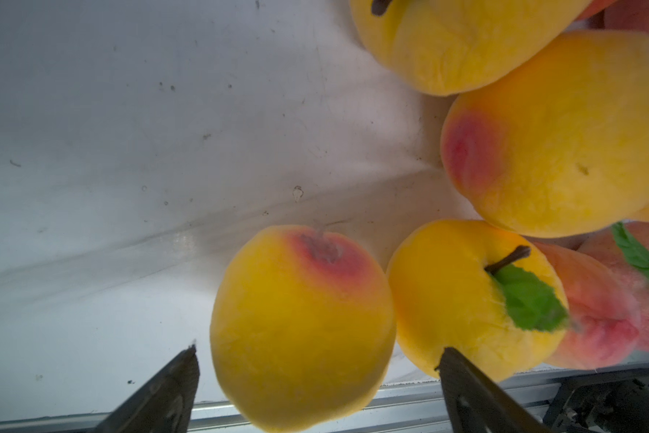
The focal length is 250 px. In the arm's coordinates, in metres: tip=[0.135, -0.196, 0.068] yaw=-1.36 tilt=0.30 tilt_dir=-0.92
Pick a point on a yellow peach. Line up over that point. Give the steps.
Yellow peach: at (303, 329)
Where the gripper would land: (310, 358)
Error right in the picture ≈ -0.004 m
Error up in the picture ≈ 0.023 m
Picture right, in the arm's axes = (cos(yaw), sin(yaw)) = (cos(-1.36), sin(-1.36)) = (0.209, -0.978)
Picture up, in the arm's axes = (-sin(yaw), cos(yaw)) = (0.978, 0.209)
Move = error right × picture right + error up × picture up = -0.004 × (0.209, -0.978) + 0.023 × (0.978, 0.209) = (0.022, 0.009) m
Goal = tip + move = (0.135, -0.196) + (0.022, 0.009) = (0.157, -0.187) m
Length of the move = √(0.022² + 0.009²) = 0.024 m
Lined up already (within 0.02 m)? 0.024 ≥ 0.02, so no
